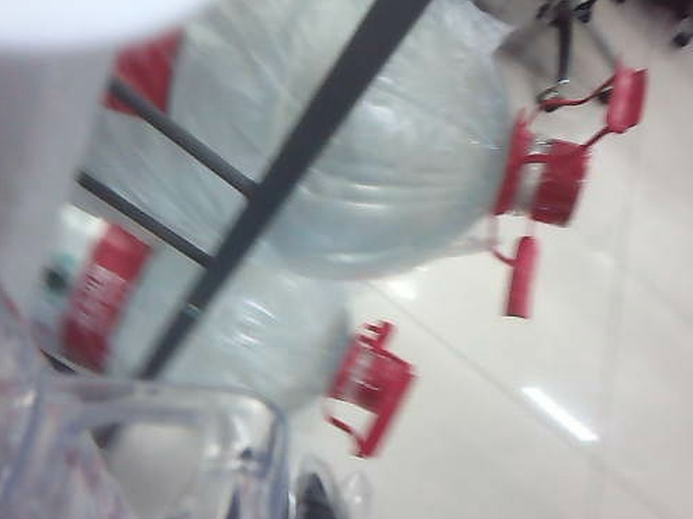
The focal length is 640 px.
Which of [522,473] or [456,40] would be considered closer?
[456,40]

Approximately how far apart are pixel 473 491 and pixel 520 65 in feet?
4.114

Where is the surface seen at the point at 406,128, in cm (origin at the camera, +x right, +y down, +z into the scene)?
(3.9, -8.5, 41.1)

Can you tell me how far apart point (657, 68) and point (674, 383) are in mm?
1493

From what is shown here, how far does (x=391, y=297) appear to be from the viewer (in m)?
1.155

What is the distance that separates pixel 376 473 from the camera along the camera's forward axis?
955 mm

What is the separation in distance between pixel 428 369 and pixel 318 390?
1.465 ft

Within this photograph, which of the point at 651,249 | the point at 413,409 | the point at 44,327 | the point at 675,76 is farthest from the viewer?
the point at 675,76

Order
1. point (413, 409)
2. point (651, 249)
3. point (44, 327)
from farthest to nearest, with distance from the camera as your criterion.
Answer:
point (651, 249) > point (413, 409) > point (44, 327)

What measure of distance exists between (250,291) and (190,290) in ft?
0.550

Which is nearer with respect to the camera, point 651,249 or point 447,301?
point 447,301

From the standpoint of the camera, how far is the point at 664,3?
2.833m

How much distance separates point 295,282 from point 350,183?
24.2 centimetres

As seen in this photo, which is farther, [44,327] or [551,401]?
[551,401]

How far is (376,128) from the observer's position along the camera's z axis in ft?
1.328

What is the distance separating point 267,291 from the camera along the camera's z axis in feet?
2.058

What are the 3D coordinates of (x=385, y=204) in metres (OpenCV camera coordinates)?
(0.027, -0.037, 0.428)

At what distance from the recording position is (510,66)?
178.1cm

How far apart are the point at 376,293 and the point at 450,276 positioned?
19.3 cm

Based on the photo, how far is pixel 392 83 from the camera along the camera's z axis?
40.4 cm

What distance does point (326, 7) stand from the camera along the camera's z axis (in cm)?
41.5

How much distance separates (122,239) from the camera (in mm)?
634

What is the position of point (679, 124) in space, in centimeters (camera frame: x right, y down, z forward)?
(117.0, -47.5, 224.1)
